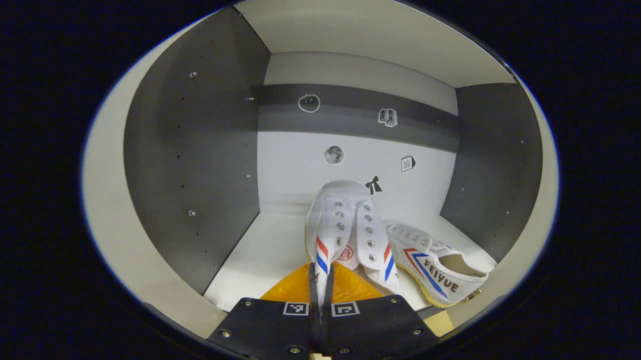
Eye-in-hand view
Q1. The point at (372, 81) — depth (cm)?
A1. 26.5

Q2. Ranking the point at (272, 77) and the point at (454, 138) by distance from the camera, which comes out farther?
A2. point at (454, 138)

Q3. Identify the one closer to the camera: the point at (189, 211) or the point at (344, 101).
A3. point at (189, 211)

